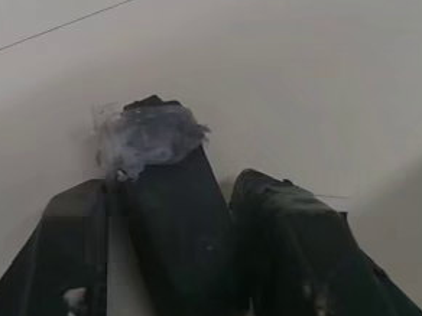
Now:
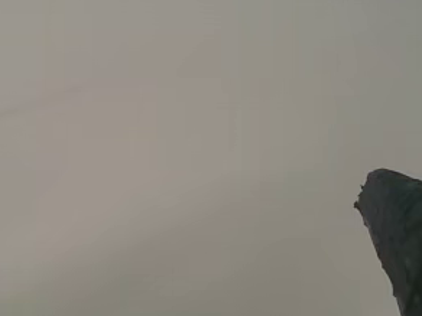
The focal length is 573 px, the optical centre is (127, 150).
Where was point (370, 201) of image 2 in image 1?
on the gripper
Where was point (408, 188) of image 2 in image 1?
on the gripper
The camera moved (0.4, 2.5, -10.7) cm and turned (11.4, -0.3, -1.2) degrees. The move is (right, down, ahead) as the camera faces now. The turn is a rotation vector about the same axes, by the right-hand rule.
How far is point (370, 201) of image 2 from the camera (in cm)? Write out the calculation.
Same point in image 1: it moves with the camera, so can't triangulate
Estimated depth ≈ 10.2 cm
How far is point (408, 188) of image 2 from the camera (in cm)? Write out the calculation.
Same point in image 1: it moves with the camera, so can't triangulate
Estimated depth ≈ 9.0 cm
